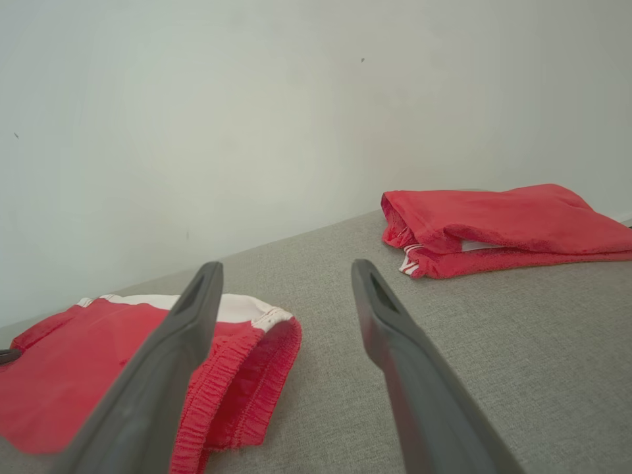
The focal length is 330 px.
Q: Is it the spot at (253, 419) or the spot at (509, 310) that's farther from the camera?
A: The spot at (509, 310).
Q: Checking: how far is the spot at (590, 273) from my camera right now? (Unit: centimeters) Round it.
A: About 27 cm.
Q: Not the pixel distance, the real one: how far is the spot at (464, 272) from the spot at (253, 419)? (Unit: centimeters) Round it.
A: About 21 cm.
Q: Compute the depth of the spot at (324, 311) in camera coordinates. (Unit: centimeters) Round it.
A: About 28 cm.
Q: Find which of the spot at (627, 416) and the spot at (596, 270) lies farther from the camera.
A: The spot at (596, 270).
Q: What's the 3D distance the spot at (596, 270) to the spot at (590, 273)? (Unit: centimeters) Round it.
A: About 1 cm.
